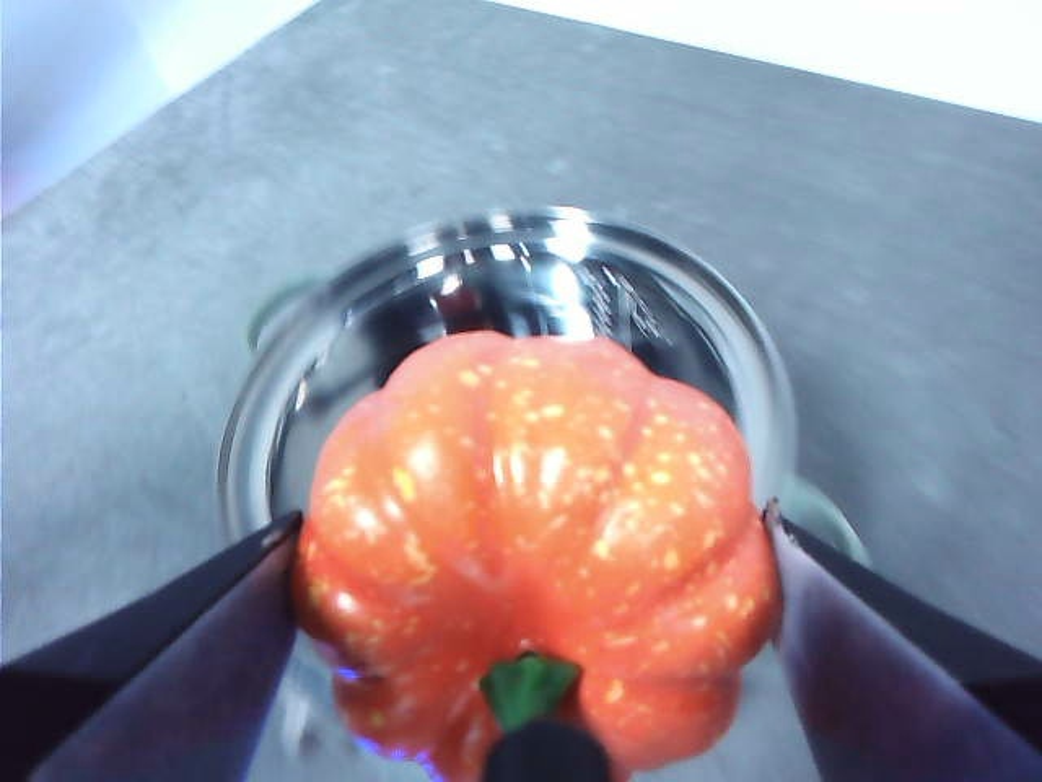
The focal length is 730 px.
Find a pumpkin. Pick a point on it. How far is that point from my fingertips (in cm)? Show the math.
Where the fingertips would meet: pixel (533, 530), depth ≈ 13.4 cm
Pumpkin: pixel (533, 496), depth ≈ 10.5 cm
Forward = object depth − fingertip depth = 10.5 − 13.4 = -2.9 cm
Right of the fingertips ≈ 0.0 cm
Down from the fingertips ≈ -1.0 cm
Distance = √(forward² + right² + down²) = √((-2.9)² + 0.0² + (-1.0)²) = 3.1 cm
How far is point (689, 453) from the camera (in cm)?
11.3
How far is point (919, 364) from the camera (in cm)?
45.1
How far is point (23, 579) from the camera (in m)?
0.450
